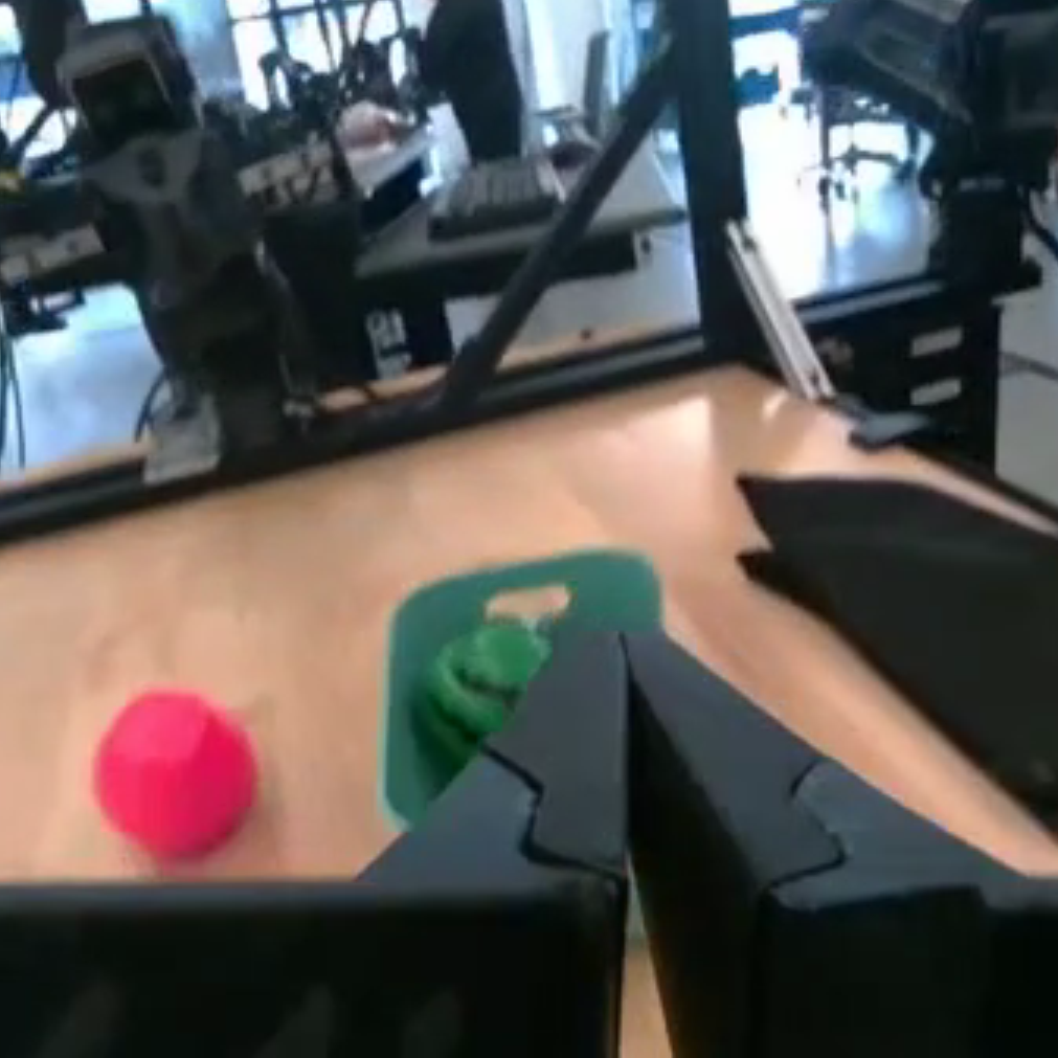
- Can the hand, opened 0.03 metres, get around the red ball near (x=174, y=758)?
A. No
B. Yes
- A. No
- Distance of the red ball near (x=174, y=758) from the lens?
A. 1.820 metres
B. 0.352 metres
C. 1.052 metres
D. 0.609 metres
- B. 0.352 metres
